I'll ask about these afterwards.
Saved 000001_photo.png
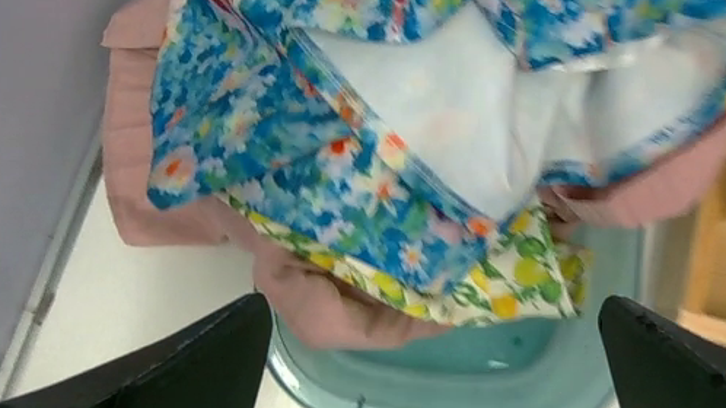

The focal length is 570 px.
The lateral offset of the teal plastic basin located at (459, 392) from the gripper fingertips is 1.1 centimetres right.
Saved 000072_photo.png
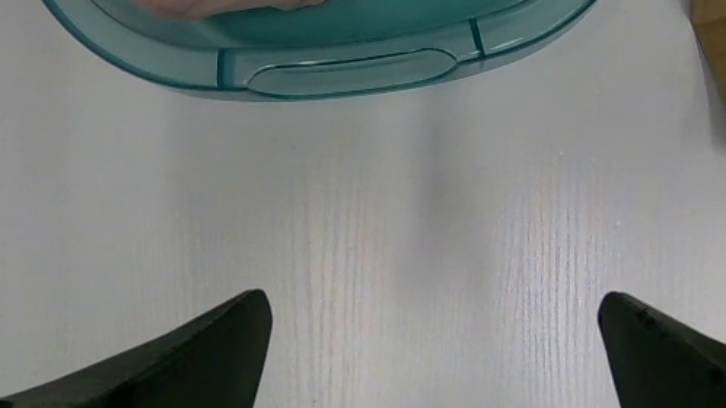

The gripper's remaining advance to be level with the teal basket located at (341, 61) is 11.2 centimetres.
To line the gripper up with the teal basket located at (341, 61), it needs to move 4.0 centimetres left.
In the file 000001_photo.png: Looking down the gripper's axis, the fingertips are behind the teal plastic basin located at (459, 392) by 9.5 centimetres.
